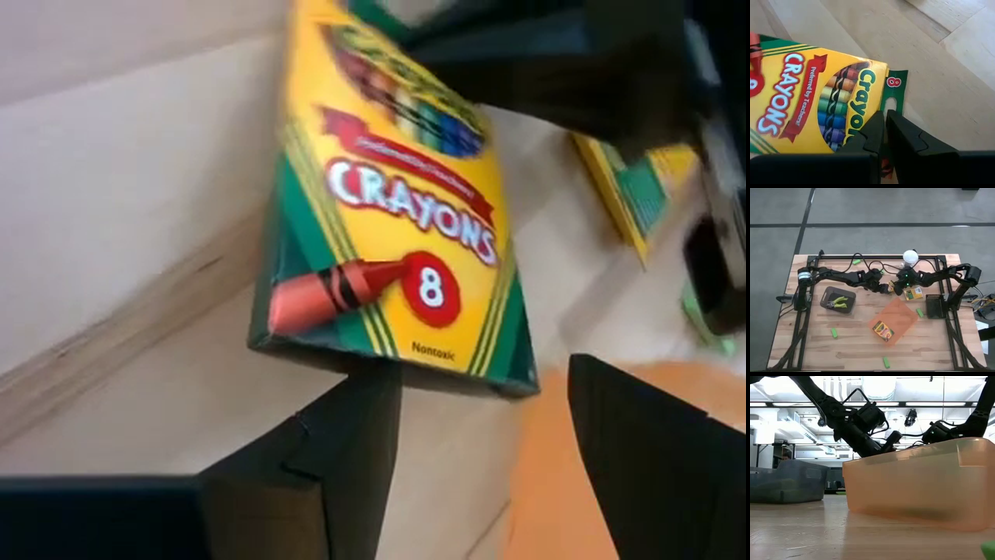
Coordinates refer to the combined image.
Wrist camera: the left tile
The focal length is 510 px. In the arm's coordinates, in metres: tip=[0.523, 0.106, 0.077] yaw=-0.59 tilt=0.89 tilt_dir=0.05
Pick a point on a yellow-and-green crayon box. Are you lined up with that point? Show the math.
Yellow-and-green crayon box: at (396, 218)
Spot straight below the gripper: (459, 371)
Error right in the image ≈ -0.013 m
Error up in the image ≈ 0.034 m
Image right, in the arm's axes = (cos(yaw), sin(yaw)) = (cos(-0.59), sin(-0.59)) = (0.831, -0.556)
Image up, in the arm's axes = (-sin(yaw), cos(yaw)) = (0.556, 0.831)
Move = error right × image right + error up × image up = -0.013 × (0.831, -0.556) + 0.034 × (0.556, 0.831) = (0.008, 0.035) m
New position = tip + move = (0.523, 0.106) + (0.008, 0.035) = (0.531, 0.141) m
Length of the move = √(0.008² + 0.035²) = 0.036 m
Lined up (within 0.02 m)? 0.036 ≥ 0.02, so no
